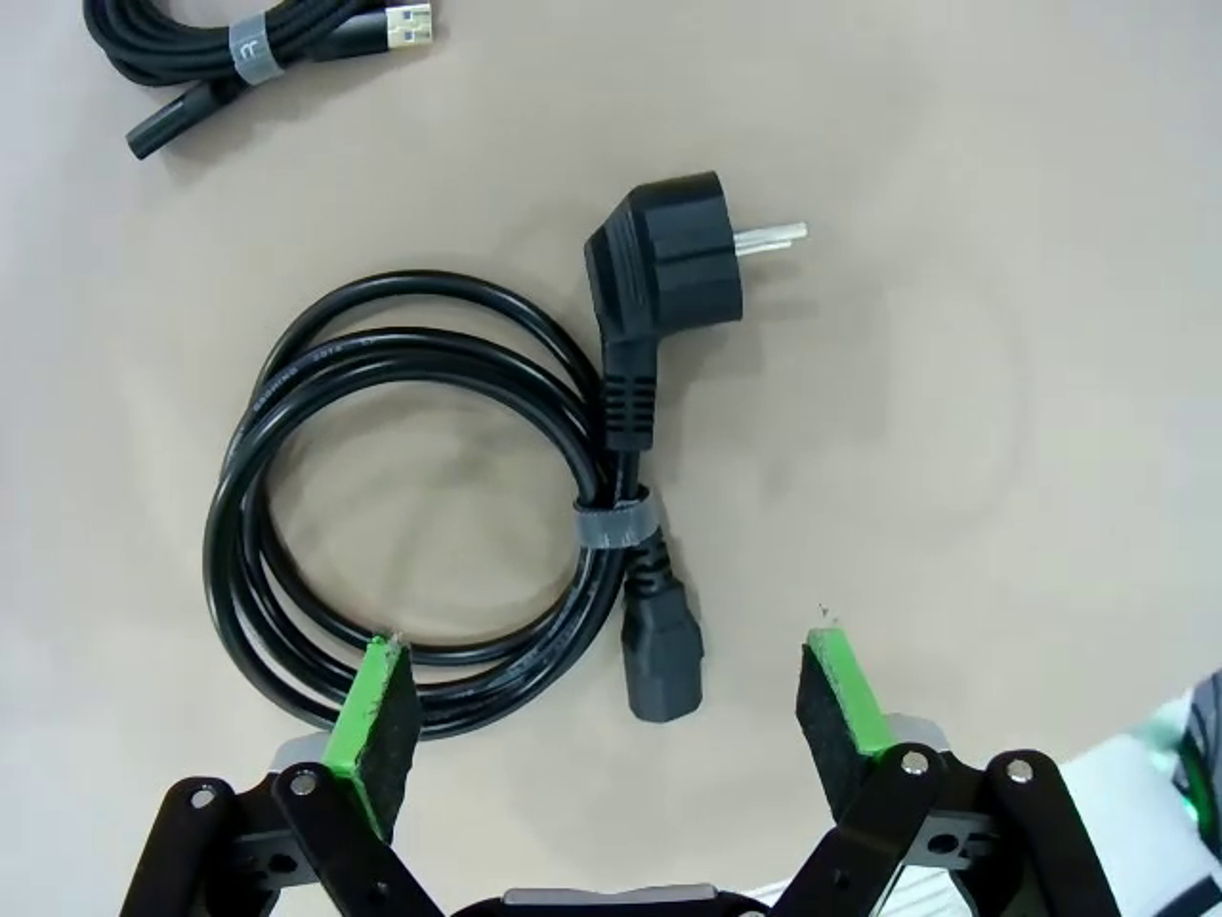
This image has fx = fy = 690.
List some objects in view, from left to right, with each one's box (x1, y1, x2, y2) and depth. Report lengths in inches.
- black USB cable: [84, 0, 432, 159], 5.5 in
- black power cord: [204, 174, 798, 737], 5.9 in

